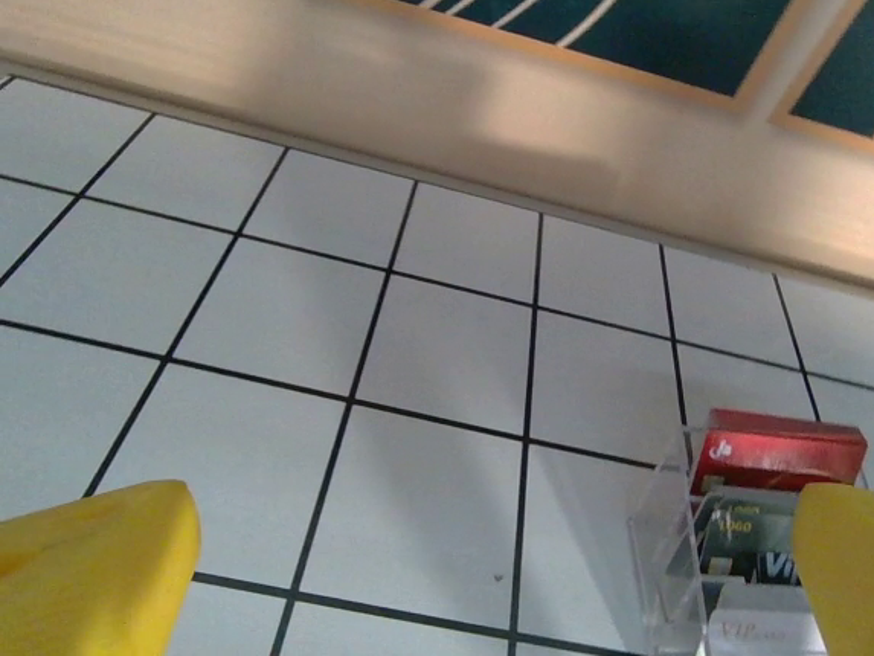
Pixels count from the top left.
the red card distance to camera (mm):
282
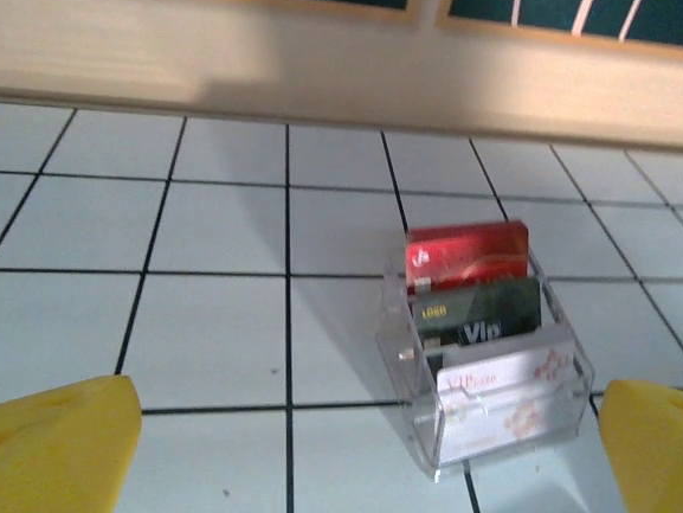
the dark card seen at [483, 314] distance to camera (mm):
282
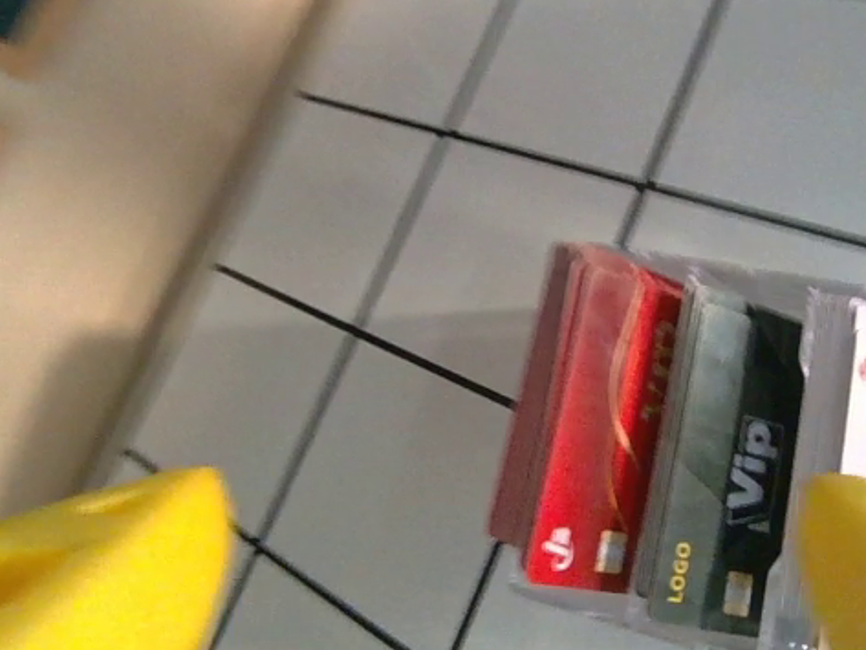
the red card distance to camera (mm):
196
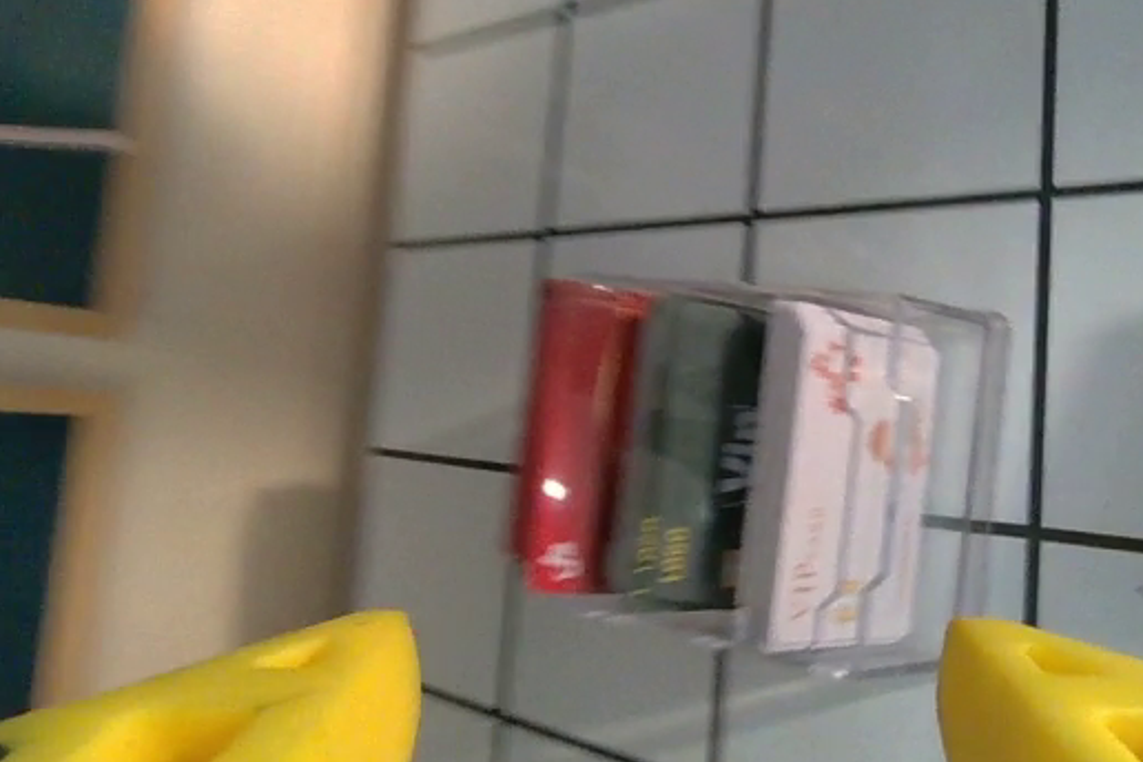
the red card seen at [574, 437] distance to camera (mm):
257
